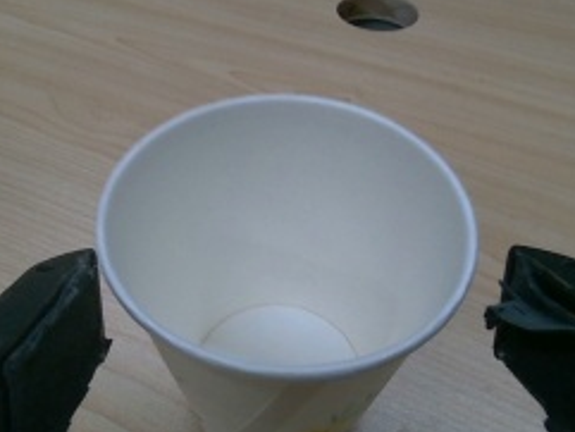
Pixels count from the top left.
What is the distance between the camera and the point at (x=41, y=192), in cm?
around 21.3 cm

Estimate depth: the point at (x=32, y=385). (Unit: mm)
around 65 mm

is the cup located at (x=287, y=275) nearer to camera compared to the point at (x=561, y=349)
no

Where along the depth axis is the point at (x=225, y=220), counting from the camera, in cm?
around 13.9 cm

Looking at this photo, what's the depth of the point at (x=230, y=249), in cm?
around 14.6 cm

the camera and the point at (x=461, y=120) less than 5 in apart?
no

